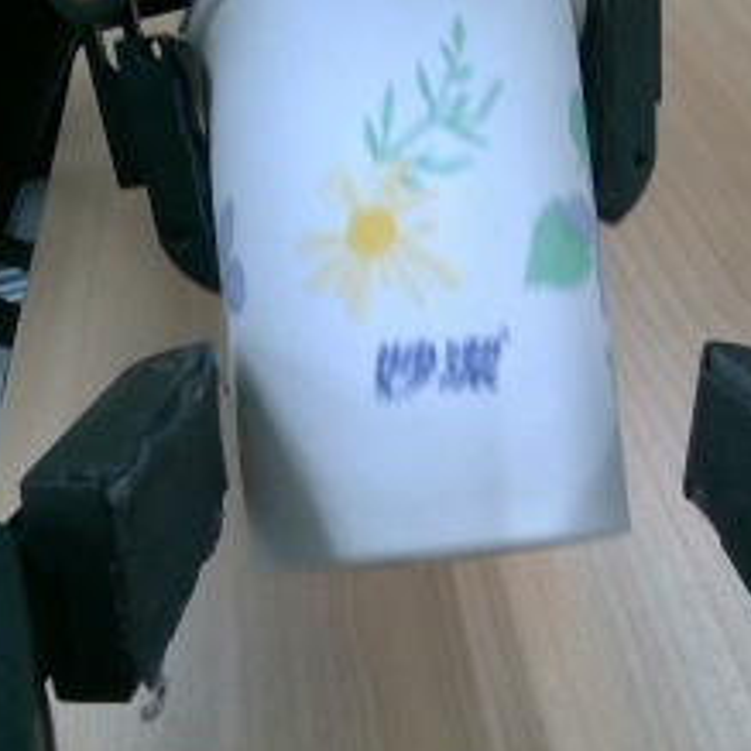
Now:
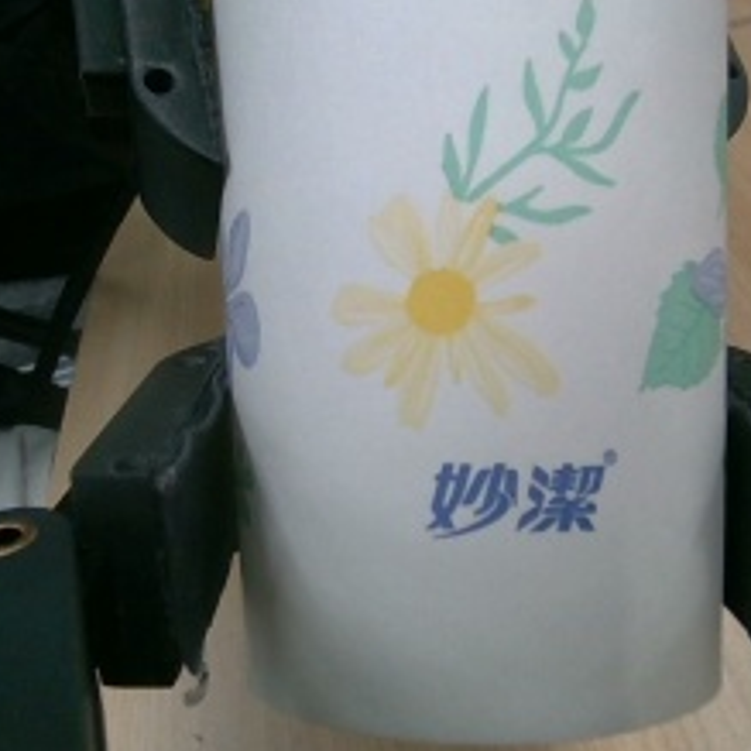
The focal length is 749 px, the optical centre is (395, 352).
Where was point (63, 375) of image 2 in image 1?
[14, 288]
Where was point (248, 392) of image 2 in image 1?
[239, 329]
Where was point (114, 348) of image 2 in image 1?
[73, 263]
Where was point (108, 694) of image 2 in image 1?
hidden
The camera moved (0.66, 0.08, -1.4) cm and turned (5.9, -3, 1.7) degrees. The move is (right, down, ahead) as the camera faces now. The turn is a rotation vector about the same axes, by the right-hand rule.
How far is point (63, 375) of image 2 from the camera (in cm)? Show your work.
Match in image 1: (14, 288)
Lens distortion: small
Corrected for the turn = (14, 288) rotated by (-5.9, 3, -1.7) degrees = (63, 376)
Disparity in y = 376 - 375 = 1 px, too small to triangulate
Depth ≈ 38.9 cm
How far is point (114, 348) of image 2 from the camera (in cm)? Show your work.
Match in image 1: (73, 263)
Lens distortion: small
Corrected for the turn = (73, 263) rotated by (-5.9, 3, -1.7) degrees = (119, 350)
Disparity in x = 119 - 114 = 5 px, too small to triangulate
Depth ≈ 32.9 cm
